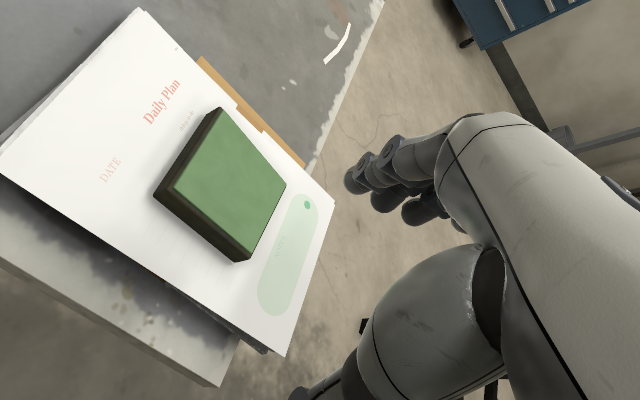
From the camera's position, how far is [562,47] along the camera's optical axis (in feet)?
9.854

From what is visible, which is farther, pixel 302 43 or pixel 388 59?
pixel 388 59

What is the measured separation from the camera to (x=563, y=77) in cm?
314.3

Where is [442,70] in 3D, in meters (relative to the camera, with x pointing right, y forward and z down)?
(0.675, 2.549, -0.713)

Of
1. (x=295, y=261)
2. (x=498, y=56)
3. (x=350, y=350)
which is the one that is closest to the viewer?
(x=295, y=261)

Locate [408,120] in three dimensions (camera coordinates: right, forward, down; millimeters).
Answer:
(405, 2120, -364)

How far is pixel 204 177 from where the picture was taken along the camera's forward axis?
0.999ft

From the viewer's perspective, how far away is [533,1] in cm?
243.2

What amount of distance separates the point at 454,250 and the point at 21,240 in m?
0.248

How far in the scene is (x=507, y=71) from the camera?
10.630 ft

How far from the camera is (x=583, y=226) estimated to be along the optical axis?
83mm

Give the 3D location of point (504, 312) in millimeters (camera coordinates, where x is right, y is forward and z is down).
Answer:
(34, 86, 21)

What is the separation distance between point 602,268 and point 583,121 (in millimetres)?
3784

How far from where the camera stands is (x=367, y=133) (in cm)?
184.1

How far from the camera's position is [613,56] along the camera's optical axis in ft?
9.649

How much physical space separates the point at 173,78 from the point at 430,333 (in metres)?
0.291

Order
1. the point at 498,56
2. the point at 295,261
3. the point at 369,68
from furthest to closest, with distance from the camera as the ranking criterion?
the point at 498,56 → the point at 369,68 → the point at 295,261

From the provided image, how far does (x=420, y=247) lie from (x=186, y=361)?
67.08 inches

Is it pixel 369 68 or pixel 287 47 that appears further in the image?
pixel 369 68

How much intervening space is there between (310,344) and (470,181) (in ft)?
4.293

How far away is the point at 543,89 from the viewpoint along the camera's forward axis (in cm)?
325.1

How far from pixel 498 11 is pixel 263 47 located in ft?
8.159

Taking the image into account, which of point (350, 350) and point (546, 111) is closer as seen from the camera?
point (350, 350)
